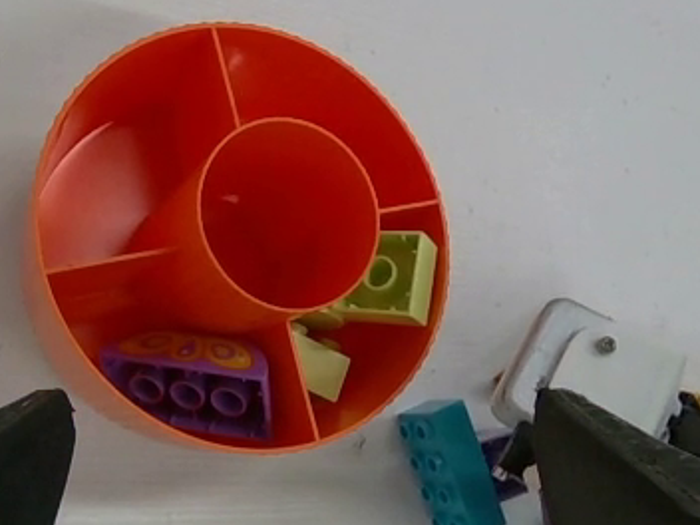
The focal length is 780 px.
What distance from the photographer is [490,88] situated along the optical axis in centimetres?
44.8

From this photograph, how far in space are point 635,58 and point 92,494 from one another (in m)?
0.41

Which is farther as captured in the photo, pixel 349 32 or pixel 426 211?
pixel 349 32

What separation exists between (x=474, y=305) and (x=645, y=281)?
0.13 metres

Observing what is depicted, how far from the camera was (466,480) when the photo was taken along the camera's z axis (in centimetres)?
35.4

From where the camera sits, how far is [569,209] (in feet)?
1.50

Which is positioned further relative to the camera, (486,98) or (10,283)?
(486,98)

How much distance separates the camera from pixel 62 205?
308 millimetres

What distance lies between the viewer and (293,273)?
11.49 inches

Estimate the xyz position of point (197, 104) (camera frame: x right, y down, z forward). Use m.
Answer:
(-0.057, -0.058, 0.292)

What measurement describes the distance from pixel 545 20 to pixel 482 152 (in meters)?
0.10

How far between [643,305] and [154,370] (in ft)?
1.04

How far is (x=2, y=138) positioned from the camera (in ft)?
1.05

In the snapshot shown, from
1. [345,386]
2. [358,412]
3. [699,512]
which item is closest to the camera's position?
[699,512]

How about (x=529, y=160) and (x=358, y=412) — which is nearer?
(x=358, y=412)

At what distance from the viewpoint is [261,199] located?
0.992ft

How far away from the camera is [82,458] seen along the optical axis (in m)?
0.31

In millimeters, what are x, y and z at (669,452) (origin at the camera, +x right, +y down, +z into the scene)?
(44, 26, 106)

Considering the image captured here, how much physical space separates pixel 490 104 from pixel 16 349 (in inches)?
11.10

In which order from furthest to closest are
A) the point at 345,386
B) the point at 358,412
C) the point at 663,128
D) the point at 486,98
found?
1. the point at 663,128
2. the point at 486,98
3. the point at 345,386
4. the point at 358,412

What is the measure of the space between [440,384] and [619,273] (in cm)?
14.6

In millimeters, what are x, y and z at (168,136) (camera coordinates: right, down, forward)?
(-75, -52, 324)

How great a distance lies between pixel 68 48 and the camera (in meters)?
0.34
